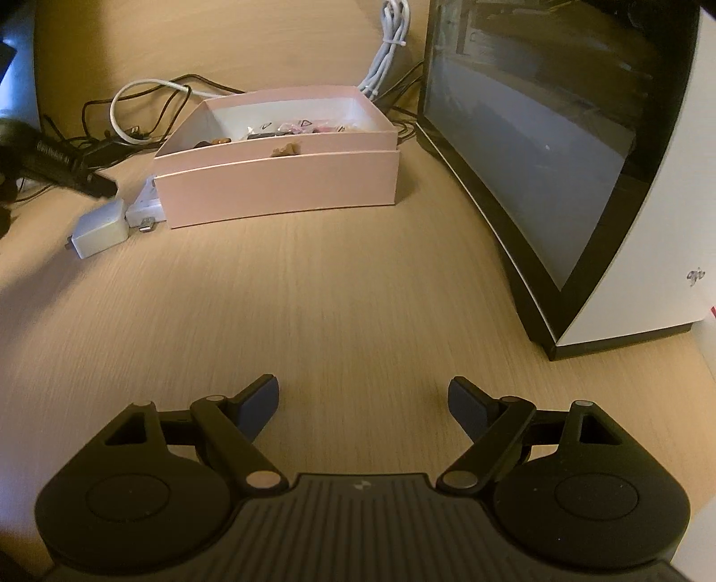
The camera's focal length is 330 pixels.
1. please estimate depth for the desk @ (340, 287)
Somewhere near 222 millimeters.
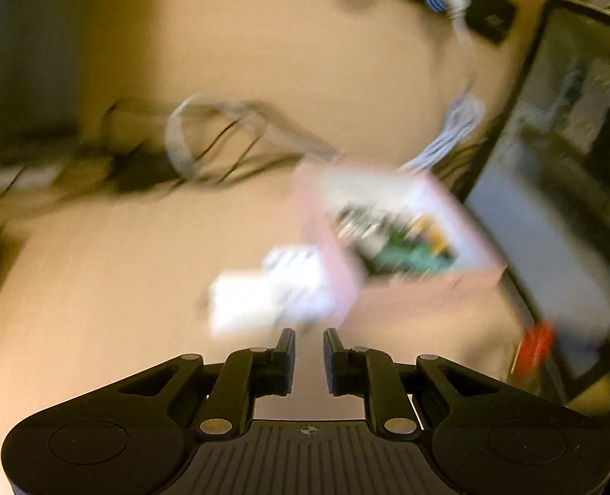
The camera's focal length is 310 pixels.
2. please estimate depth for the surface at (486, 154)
Somewhere near 407 millimeters.
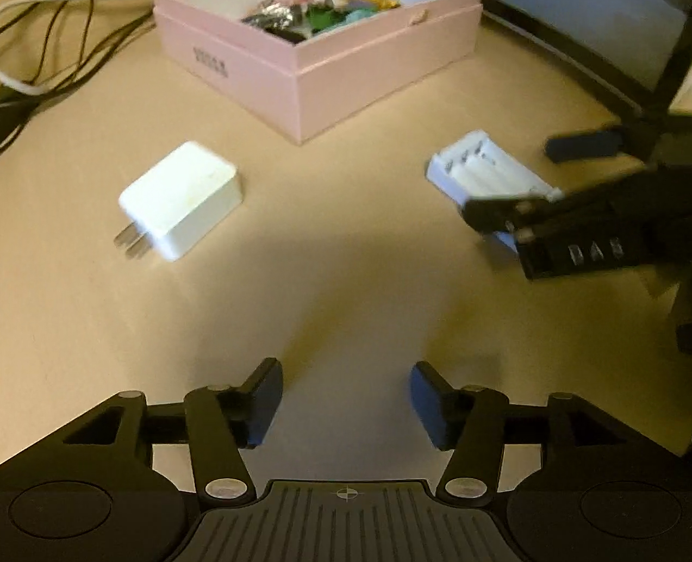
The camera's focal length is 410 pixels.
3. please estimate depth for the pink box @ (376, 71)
Somewhere near 244 millimeters.
